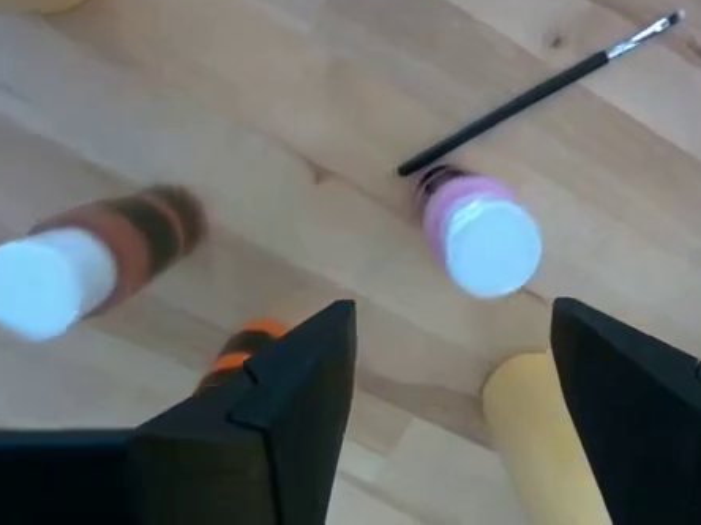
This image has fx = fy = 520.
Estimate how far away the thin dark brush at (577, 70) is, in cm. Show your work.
True size ≈ 14.6 cm
Endpoints: (397, 172), (684, 11)
Apparent size = √((684 - 397)² + (172 - 11)²) = 329 px
Distance = focal length × true size / apparent size = 520 × 14.6 / 329 = 23.1 cm
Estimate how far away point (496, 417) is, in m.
0.240
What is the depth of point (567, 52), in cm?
22.6
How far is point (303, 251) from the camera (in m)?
0.236
